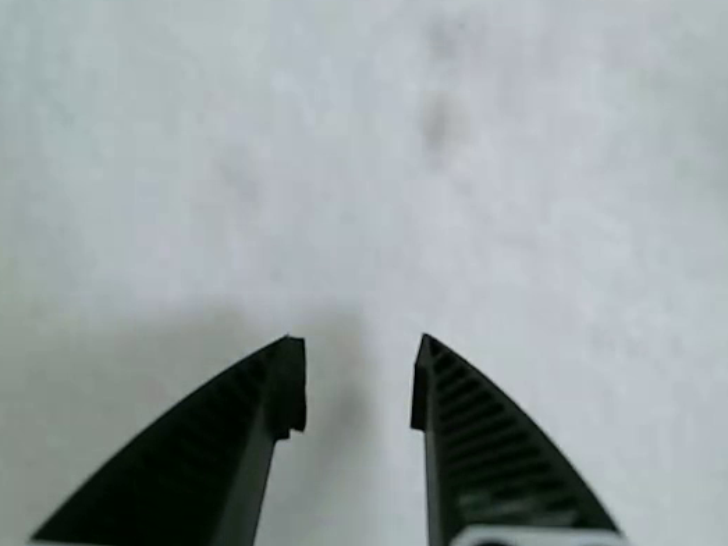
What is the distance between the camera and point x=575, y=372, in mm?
Around 144 millimeters.
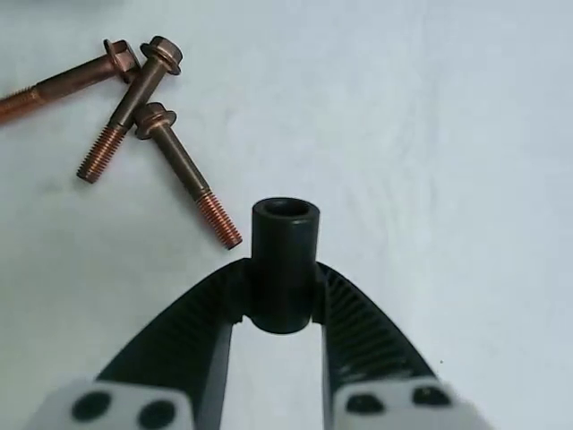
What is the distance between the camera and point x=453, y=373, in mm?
Around 191 millimeters.
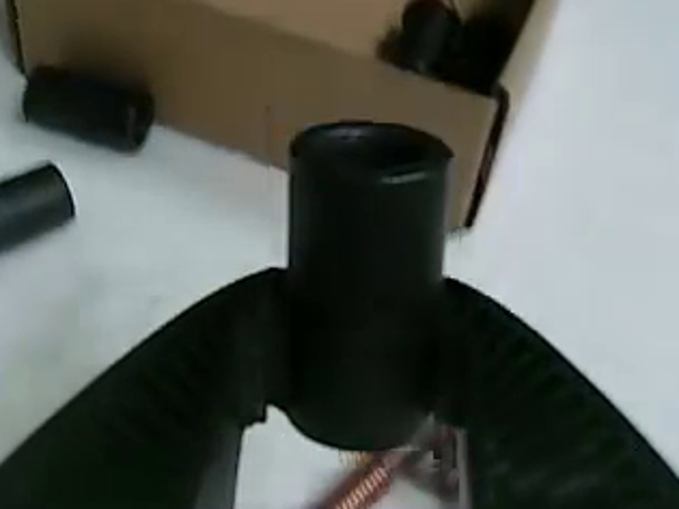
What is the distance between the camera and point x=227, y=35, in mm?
Around 266 millimeters.
